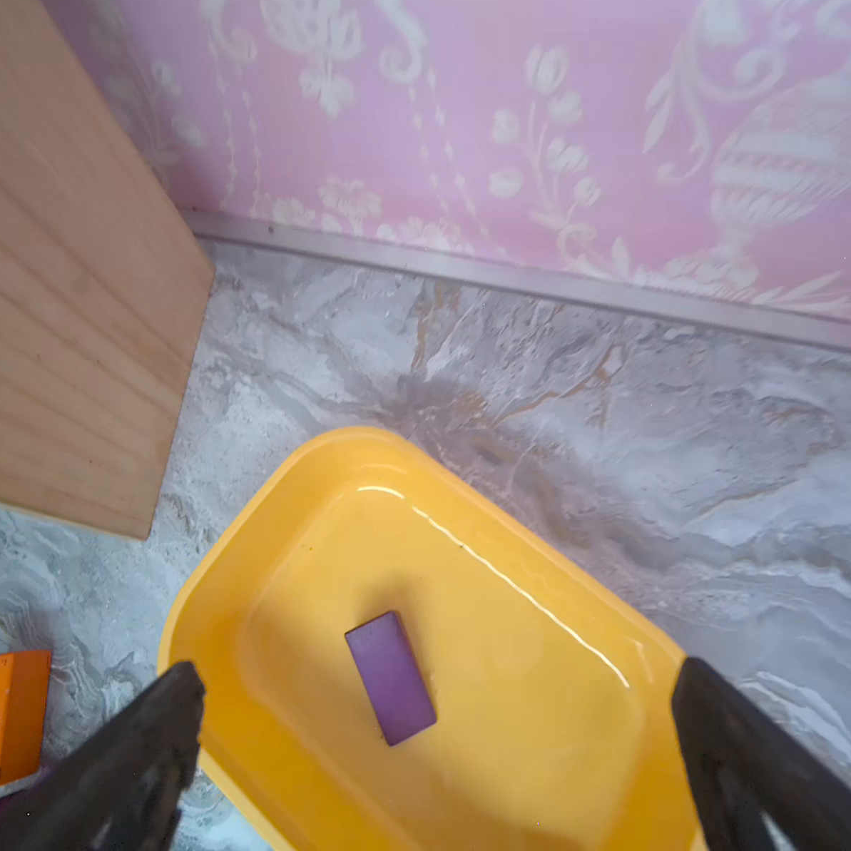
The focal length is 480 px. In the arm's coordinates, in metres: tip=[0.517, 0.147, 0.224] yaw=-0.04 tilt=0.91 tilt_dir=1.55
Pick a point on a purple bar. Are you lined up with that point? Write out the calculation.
Purple bar: at (379, 644)
Going straight down, the gripper lands at: (436, 669)
Offset right in the image ≈ -0.030 m
Offset up in the image ≈ 0.012 m
Image right, in the arm's axes = (cos(yaw), sin(yaw)) = (cos(-0.04), sin(-0.04)) = (0.999, -0.040)
Image up, in the arm's axes = (-sin(yaw), cos(yaw)) = (0.040, 0.999)
Move = offset right × image right + offset up × image up = -0.030 × (0.999, -0.040) + 0.012 × (0.040, 0.999) = (-0.029, 0.013) m
New position = tip + move = (0.517, 0.147) + (-0.029, 0.013) = (0.488, 0.160) m
Distance to move = √((-0.029)² + 0.013²) = 0.032 m
Lined up (within 0.02 m)? 0.032 ≥ 0.02, so no
